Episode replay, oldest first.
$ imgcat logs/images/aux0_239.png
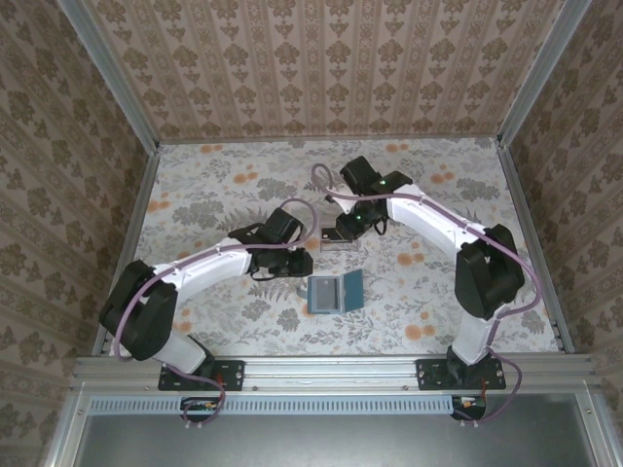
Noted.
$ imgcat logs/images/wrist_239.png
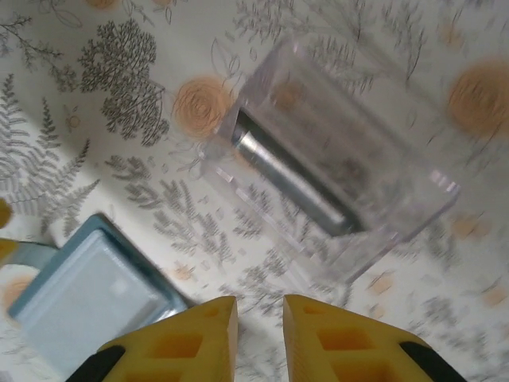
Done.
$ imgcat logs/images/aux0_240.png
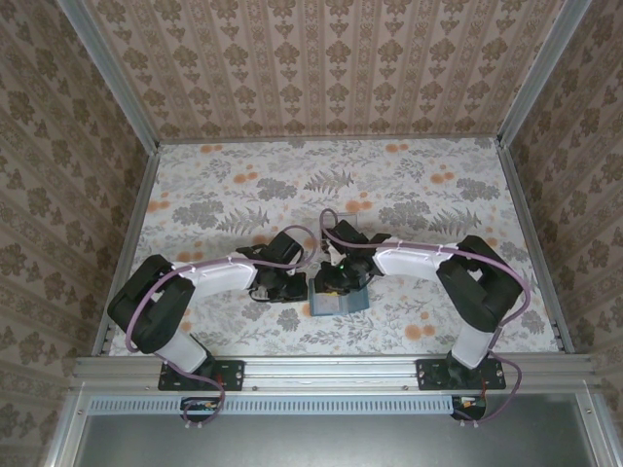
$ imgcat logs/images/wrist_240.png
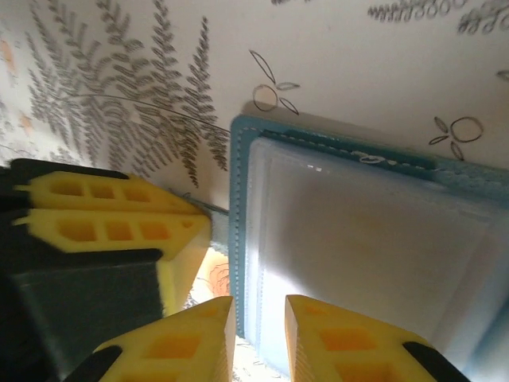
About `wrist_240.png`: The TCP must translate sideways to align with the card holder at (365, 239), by 2.7 centimetres to the right.
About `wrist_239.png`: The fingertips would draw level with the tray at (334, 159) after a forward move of 11.6 centimetres.
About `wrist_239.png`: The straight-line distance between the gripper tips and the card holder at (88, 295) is 16.8 centimetres.
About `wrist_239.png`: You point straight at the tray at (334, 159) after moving 4.9 centimetres to the right and 0.7 centimetres up.
